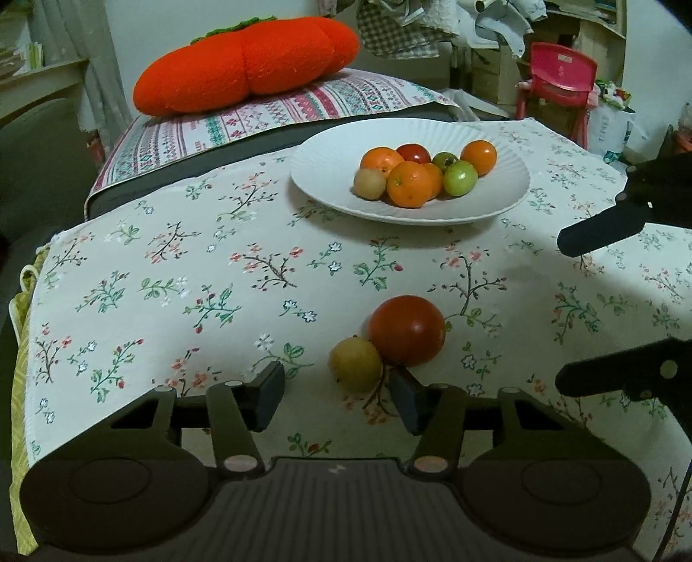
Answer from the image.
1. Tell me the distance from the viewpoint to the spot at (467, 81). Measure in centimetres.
169.1 centimetres
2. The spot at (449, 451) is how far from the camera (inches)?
2.5 inches
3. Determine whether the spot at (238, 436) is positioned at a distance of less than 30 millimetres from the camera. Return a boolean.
false
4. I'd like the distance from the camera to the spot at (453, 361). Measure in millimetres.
168 millimetres
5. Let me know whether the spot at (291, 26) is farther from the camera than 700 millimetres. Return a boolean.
false
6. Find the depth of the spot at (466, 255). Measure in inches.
8.5 inches
